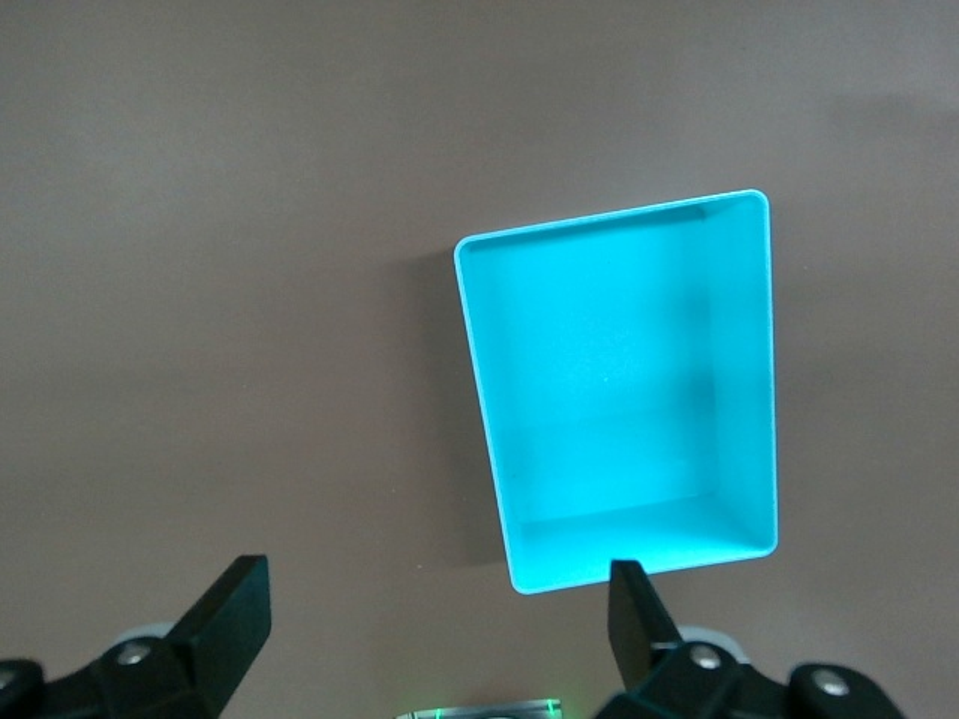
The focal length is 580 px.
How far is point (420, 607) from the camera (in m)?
0.637
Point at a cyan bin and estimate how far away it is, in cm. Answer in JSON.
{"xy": [748, 375], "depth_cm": 49.2}
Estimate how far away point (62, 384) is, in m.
0.561
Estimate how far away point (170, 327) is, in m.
0.549
